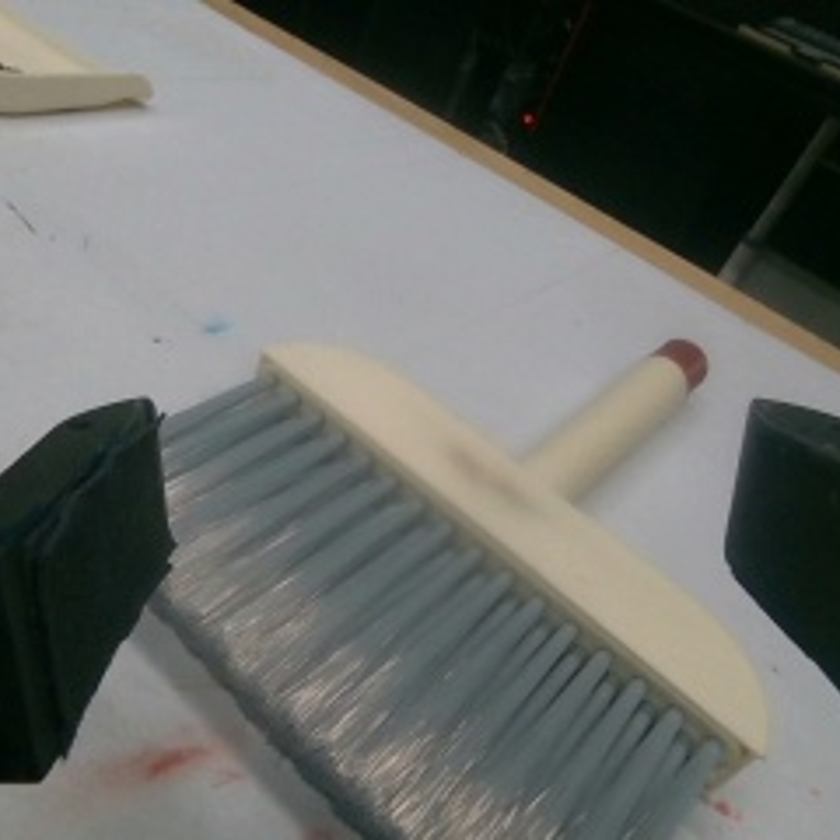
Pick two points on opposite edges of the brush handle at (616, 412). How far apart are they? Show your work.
Actual size ~ 1.9 cm
Opposite edges: (603, 397), (640, 438)
Apparent size = sqrt((640 - 603)**2 + (438 - 397)**2) = 55 px
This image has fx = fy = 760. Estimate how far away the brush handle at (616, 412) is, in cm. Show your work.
Distance = focal length * actual size / apparent size = 760 * 1.9 / 55 = 26.3 cm
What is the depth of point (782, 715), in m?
0.208
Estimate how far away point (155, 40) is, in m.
0.465
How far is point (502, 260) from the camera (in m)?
0.373
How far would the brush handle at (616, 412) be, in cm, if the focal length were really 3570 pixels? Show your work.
Distance = focal length * actual size / apparent size = 3570 * 1.9 / 55 = 123.3 cm
